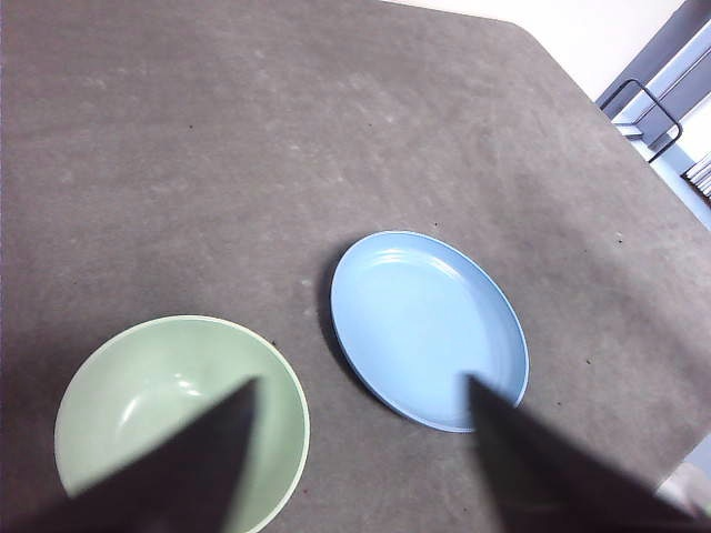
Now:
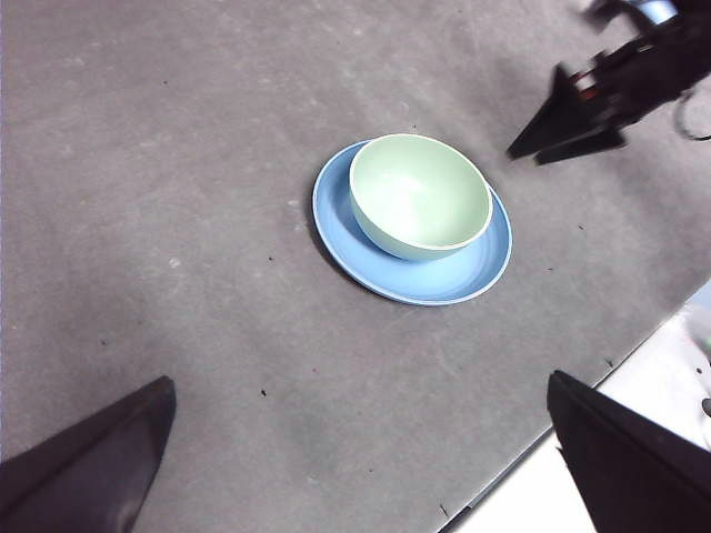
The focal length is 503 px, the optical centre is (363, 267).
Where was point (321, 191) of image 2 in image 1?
[340, 277]
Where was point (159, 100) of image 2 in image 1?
[180, 144]
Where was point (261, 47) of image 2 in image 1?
[294, 112]
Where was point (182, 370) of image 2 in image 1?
hidden
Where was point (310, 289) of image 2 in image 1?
[313, 387]
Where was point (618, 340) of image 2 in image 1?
hidden
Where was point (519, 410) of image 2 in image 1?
out of view
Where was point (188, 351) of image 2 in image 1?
hidden
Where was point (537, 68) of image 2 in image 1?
[551, 190]
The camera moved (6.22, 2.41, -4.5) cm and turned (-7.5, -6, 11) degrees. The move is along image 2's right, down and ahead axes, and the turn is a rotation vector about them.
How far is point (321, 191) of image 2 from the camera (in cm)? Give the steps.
Same point in image 1: (340, 277)
Lens distortion: small
Corrected for the turn = (340, 277) rotated by (7.5, 6, -11) degrees = (388, 210)
Disparity in x = 388 - 321 = 67 px
Pixels from centre = 388 - 363 = 25 px
Depth = (focal length * move right - pixels from centre * move ahead) / disparity = (503 * 6.22 - 25 * (-4.5)) / 67 = (3128.66 - (-112.5)) / 67 = 3241.16 / 67 = 48.4 cm
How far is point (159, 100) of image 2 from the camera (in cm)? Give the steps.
Same point in image 1: (180, 144)
Lens distortion: small
Corrected for the turn = (180, 144) rotated by (7.5, 6, -11) degrees = (206, 110)
Disparity in x = 206 - 159 = 47 px
Pixels from centre = 206 - 363 = -157 px
Depth = (focal length * move right - pixels from centre * move ahead) / disparity = (503 * 6.22 - (-157) * (-4.5)) / 47 = (3128.66 - 706.5) / 47 = 2422.16 / 47 = 51.5 cm
